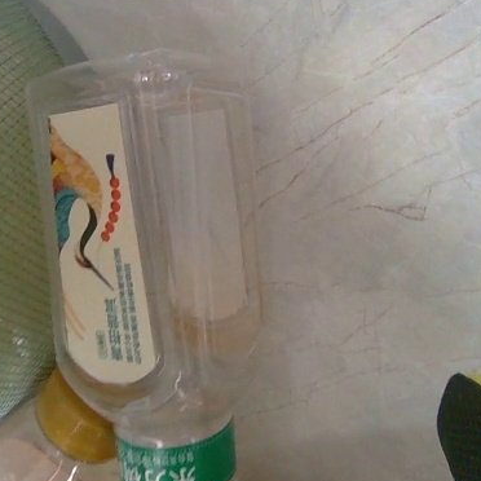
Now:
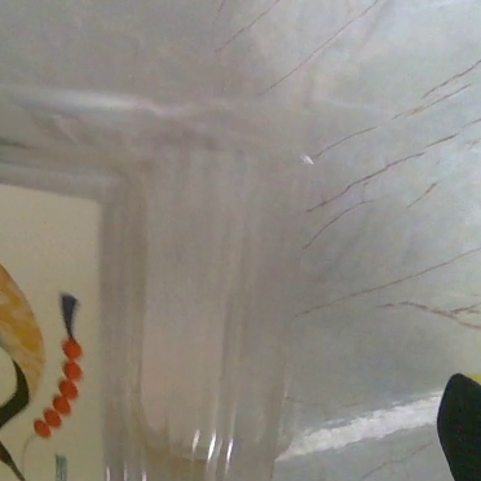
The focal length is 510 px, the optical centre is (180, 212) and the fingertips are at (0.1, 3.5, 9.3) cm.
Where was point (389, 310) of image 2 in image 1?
[358, 212]
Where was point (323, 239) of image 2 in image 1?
[312, 166]
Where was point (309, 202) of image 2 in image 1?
[302, 141]
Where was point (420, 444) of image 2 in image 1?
[384, 309]
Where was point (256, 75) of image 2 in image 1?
[267, 60]
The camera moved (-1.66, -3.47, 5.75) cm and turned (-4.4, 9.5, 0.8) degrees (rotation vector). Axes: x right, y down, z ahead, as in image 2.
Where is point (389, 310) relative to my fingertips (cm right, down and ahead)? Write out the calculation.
In image 1: (358, 212)
Lens distortion: small
Corrected for the turn = (358, 212) rotated by (4.4, -9.5, -0.8) degrees = (268, 172)
Parallax in y = 172 - 310 = -138 px
Pixels from centre = 172 - 212 = -40 px
Depth = (focal length * move down - pixels from centre * move ahead) / parallax = (510 * (-3.47) - (-40) * 5.75) / (-138) = (-1769.7 - (-230)) / (-138) = -1539.7 / (-138) = 11.2 cm
Right of the camera = (x - centre x) * depth / focal length = (389 - 180) * 11.2 / 510 = 4.6 cm
Down from the camera = (y - centre y) * depth / focal length = (310 - 212) * 11.2 / 510 = 2.2 cm
Offset = (right, down, depth) - fingertips = (4.6, 2.2, 11.2) - (0.1, 3.5, 9.3) = (4.5, -1.3, 1.9) cm
Between the fingers? no
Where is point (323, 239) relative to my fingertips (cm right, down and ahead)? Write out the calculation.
In image 1: (312, 166)
Lens distortion: small
Corrected for the turn = (312, 166) rotated by (4.4, -9.5, -0.8) degrees = (225, 127)
Parallax in y = 127 - 239 = -112 px
Pixels from centre = 127 - 212 = -85 px
Depth = (focal length * move down - pixels from centre * move ahead) / parallax = (510 * (-3.47) - (-85) * 5.75) / (-112) = (-1769.7 - (-488.75)) / (-112) = -1280.95 / (-112) = 11.4 cm
Right of the camera = (x - centre x) * depth / focal length = (323 - 180) * 11.4 / 510 = 3.2 cm
Down from the camera = (y - centre y) * depth / focal length = (239 - 212) * 11.4 / 510 = 0.6 cm
Offset = (right, down, depth) - fingertips = (3.2, 0.6, 11.4) - (0.1, 3.5, 9.3) = (3.1, -2.9, 2.1) cm
Between the fingers? no
